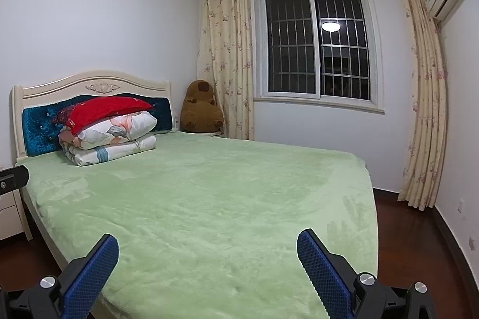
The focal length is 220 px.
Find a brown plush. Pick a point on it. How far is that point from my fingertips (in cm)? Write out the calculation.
Where the fingertips would meet: at (210, 233), depth ~ 12.9 cm
Brown plush: at (200, 115), depth ~ 271.2 cm
Ahead = object depth - fingertip depth = 271.2 - 12.9 = 258.3 cm
Right of the fingertips ~ -9.1 cm
Down from the fingertips ~ -74.3 cm
Straight-line distance = sqrt(ahead**2 + right**2 + down**2) = sqrt(258.3**2 + (-9.1)**2 + (-74.3)**2) = 268.9 cm
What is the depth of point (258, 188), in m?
0.813
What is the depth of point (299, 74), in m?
2.389
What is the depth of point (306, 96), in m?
2.314
